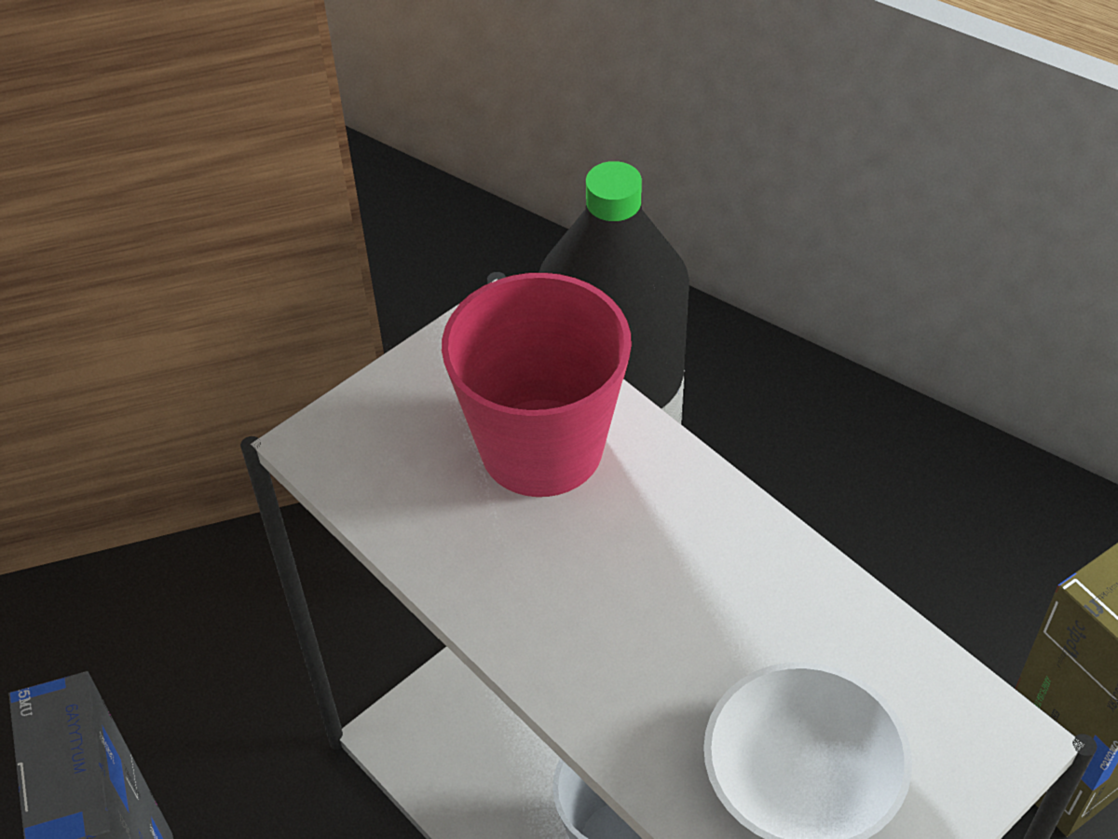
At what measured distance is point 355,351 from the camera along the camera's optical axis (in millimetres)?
1000

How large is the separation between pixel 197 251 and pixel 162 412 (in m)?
0.139

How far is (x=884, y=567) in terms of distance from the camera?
1.056 m

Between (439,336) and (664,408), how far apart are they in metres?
0.209

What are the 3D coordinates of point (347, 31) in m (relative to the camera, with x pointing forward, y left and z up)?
(1.270, 0.171, 0.315)

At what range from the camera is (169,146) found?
2.746 feet

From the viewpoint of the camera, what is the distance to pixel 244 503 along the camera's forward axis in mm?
1085

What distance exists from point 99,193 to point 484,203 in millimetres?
479

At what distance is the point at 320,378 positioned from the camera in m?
1.010

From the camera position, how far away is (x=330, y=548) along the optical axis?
107.6 centimetres

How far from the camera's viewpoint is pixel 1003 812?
2.034 ft

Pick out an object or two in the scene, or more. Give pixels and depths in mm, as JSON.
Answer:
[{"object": "bowl", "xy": [808, 754], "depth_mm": 633}]

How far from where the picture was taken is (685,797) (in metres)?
0.627

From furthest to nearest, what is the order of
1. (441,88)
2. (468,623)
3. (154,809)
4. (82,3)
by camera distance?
1. (441,88)
2. (154,809)
3. (82,3)
4. (468,623)

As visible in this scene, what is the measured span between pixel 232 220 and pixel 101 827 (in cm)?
34.1

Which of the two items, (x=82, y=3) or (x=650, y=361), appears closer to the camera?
(x=82, y=3)

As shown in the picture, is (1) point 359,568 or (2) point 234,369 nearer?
(2) point 234,369

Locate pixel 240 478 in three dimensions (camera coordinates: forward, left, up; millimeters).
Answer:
(1063, 216, -40)
